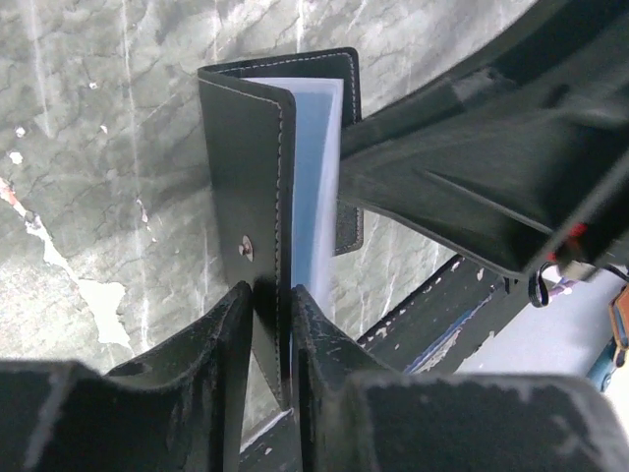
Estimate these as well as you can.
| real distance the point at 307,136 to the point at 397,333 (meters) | 0.220 |
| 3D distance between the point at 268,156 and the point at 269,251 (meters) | 0.028 |
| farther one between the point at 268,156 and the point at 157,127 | point at 157,127 |
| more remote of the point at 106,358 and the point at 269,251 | point at 106,358 |
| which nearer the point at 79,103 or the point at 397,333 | point at 79,103 |
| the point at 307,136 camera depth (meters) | 0.131 |
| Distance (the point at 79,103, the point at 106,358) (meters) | 0.108 |
